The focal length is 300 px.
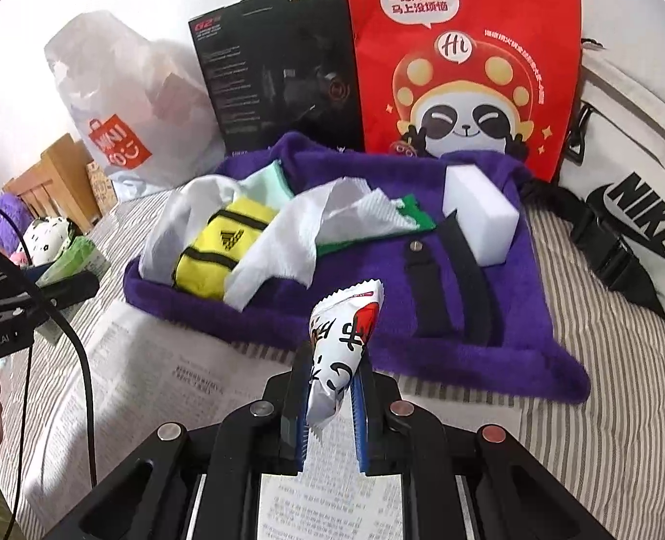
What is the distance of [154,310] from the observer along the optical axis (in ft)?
0.769

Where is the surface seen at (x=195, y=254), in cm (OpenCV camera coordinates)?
(-11.3, -1.3, 22.9)

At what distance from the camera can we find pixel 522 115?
0.225 metres

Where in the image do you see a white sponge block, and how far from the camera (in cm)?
[481,215], 19.8 cm

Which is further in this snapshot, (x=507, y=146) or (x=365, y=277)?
(x=507, y=146)

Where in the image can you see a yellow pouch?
(218, 249)

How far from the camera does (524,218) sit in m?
0.212

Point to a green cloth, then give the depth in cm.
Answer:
[417, 215], 26.6 cm

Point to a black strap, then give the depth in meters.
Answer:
[474,287], 0.199 meters

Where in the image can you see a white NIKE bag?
[642,215]

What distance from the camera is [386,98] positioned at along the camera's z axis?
10.92 inches

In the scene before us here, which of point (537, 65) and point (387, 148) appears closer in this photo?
point (537, 65)

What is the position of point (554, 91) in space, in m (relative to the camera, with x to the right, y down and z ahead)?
(0.214, -0.174, 0.191)

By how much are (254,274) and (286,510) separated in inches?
5.77

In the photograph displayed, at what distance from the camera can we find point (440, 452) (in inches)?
2.34

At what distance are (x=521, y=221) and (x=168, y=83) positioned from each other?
17.50 inches

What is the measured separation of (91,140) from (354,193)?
1.303 feet

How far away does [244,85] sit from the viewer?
0.316 meters

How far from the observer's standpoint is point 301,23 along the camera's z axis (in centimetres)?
23.9

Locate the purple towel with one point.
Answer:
[439,355]

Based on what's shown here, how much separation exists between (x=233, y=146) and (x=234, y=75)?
0.368ft

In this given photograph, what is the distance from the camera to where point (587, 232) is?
211mm

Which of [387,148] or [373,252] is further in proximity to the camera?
[387,148]
